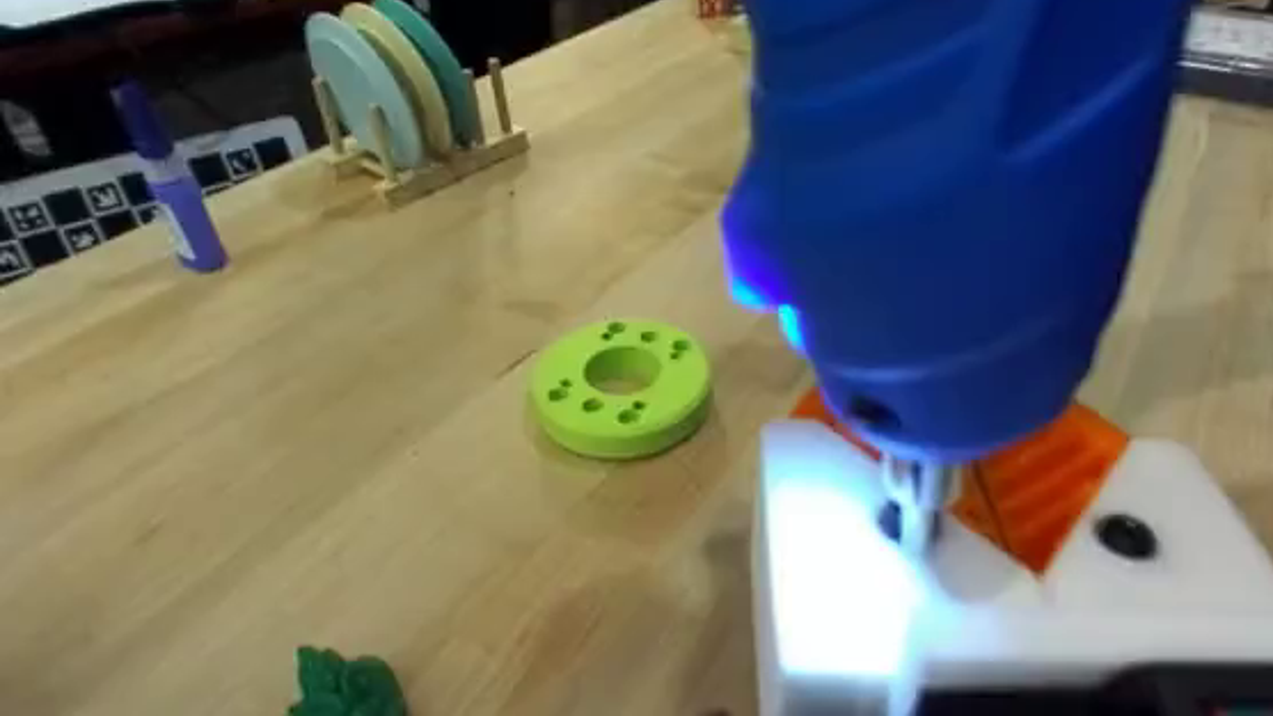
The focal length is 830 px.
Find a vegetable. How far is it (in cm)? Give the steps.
Position in the image: (346, 680)
Endpoints: (296, 680), (397, 680)
Apparent size = 397 − 296 = 101 px
True size ≈ 3.2 cm
Distance from the camera = focal length × true size ÷ apparent size = 830 × 3.2 ÷ 101 = 26.3 cm
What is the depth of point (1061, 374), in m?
0.12
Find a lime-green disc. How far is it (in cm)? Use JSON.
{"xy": [621, 390], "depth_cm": 42.8}
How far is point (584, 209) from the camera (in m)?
0.59
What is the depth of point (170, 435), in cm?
40.7
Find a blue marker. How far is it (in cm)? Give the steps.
Position in the image: (182, 202)
Endpoints: (129, 80), (208, 270)
Apparent size = √((208 − 129)² + (270 − 80)²) = 206 px
True size ≈ 11.7 cm
Distance from the camera = focal length × true size ÷ apparent size = 830 × 11.7 ÷ 206 = 47.1 cm
